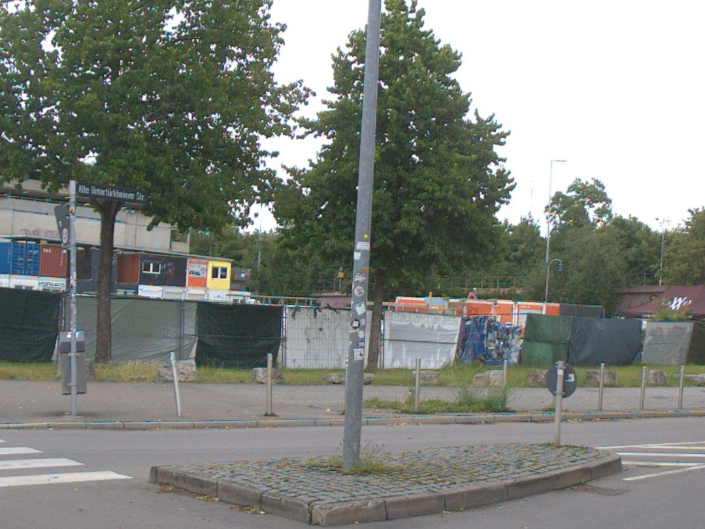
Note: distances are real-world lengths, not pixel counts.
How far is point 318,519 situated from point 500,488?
228 cm

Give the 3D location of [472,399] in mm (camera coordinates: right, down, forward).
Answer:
(2240, 2401, 19579)

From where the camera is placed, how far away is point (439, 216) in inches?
1069

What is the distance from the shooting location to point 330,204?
2798cm

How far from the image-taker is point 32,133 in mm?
21488

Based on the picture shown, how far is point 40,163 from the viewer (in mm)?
21792

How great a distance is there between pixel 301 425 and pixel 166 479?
6062 millimetres

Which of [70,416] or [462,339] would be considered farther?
[462,339]

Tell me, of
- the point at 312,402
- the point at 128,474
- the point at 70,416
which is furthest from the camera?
the point at 312,402

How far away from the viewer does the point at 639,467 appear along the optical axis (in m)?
12.7

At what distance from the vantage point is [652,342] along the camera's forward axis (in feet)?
141

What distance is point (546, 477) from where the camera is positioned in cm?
1048

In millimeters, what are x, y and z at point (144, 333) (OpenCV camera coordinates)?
(-5636, 1773, 28466)

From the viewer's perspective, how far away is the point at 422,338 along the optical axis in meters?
34.3

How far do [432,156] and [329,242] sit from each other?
11.2 feet

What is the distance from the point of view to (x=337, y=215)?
28.1 metres

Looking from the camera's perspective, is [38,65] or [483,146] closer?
[38,65]

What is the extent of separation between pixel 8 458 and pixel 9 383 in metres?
8.39

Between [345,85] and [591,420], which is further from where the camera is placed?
[345,85]

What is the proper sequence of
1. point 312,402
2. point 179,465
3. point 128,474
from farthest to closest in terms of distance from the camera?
point 312,402
point 179,465
point 128,474

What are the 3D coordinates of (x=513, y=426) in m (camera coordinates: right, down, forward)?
(2.76, 2.63, 17.91)

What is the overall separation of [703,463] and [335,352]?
63.8 feet

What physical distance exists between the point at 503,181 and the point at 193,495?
19879 millimetres
